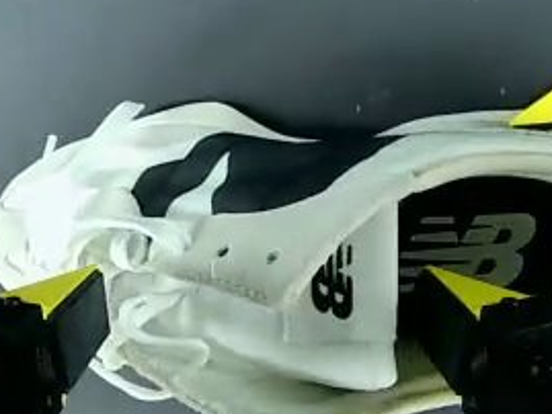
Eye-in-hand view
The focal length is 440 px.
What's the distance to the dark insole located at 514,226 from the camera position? Close to 14.3 centimeters.
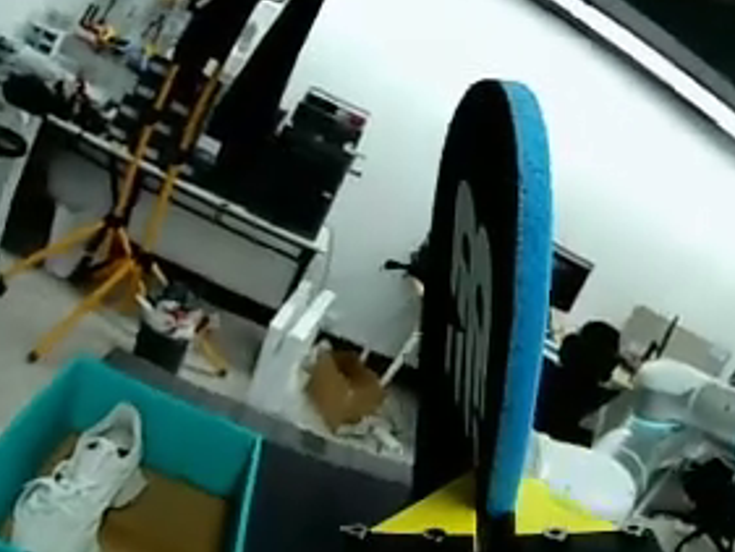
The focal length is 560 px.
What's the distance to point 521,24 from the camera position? Close to 291.6 centimeters.
